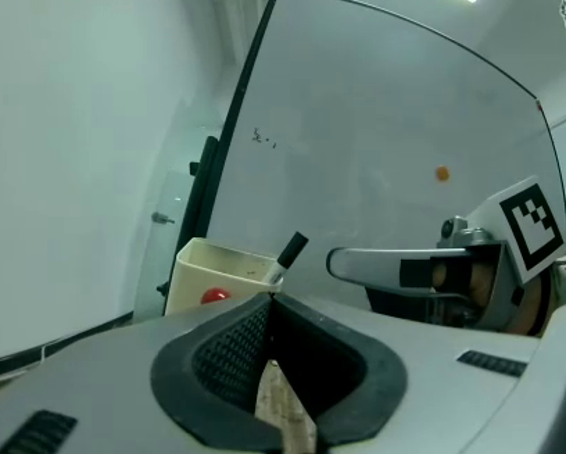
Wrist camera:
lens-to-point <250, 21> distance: 187.6cm
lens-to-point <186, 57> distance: 157.7cm
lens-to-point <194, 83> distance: 187.5cm
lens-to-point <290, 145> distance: 35.7cm
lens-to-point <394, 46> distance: 41.9cm
